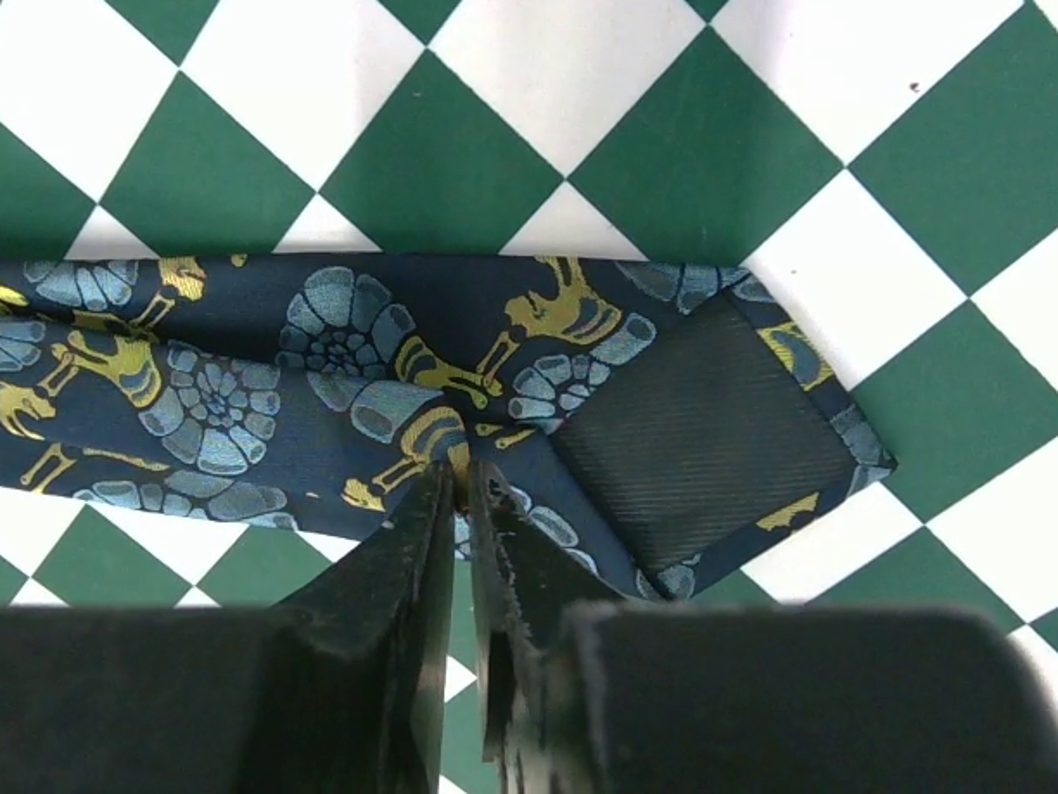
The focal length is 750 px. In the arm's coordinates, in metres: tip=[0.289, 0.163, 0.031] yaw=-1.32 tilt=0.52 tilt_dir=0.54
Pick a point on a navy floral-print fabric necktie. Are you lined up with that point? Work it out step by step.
Navy floral-print fabric necktie: pixel (246, 388)
Going straight down, the gripper lands at: (465, 467)
Offset right in the image ≈ -0.047 m
Offset up in the image ≈ 0.013 m
Image right, in the arm's axes = (cos(yaw), sin(yaw)) = (cos(-1.32), sin(-1.32)) = (0.248, -0.969)
Image up, in the arm's axes = (-sin(yaw), cos(yaw)) = (0.969, 0.248)
Move = offset right × image right + offset up × image up = -0.047 × (0.248, -0.969) + 0.013 × (0.969, 0.248) = (0.001, 0.049) m
Target = tip + move = (0.289, 0.163) + (0.001, 0.049) = (0.290, 0.212) m
Distance to move = √(0.001² + 0.049²) = 0.049 m
Lined up (within 0.02 m)? 0.049 ≥ 0.02, so no
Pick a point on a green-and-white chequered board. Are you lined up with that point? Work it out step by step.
Green-and-white chequered board: pixel (892, 132)
Going straight down, the gripper lands at: (465, 467)
Offset right in the image ≈ 0.078 m
Offset up in the image ≈ 0.065 m
Image right, in the arm's axes = (cos(yaw), sin(yaw)) = (cos(-1.32), sin(-1.32)) = (0.248, -0.969)
Image up, in the arm's axes = (-sin(yaw), cos(yaw)) = (0.969, 0.248)
Move = offset right × image right + offset up × image up = 0.078 × (0.248, -0.969) + 0.065 × (0.969, 0.248) = (0.082, -0.059) m
Target = tip + move = (0.289, 0.163) + (0.082, -0.059) = (0.371, 0.104) m
Distance to move = √(0.082² + (-0.059)²) = 0.101 m
Lined up (within 0.02 m)? 0.101 ≥ 0.02, so no
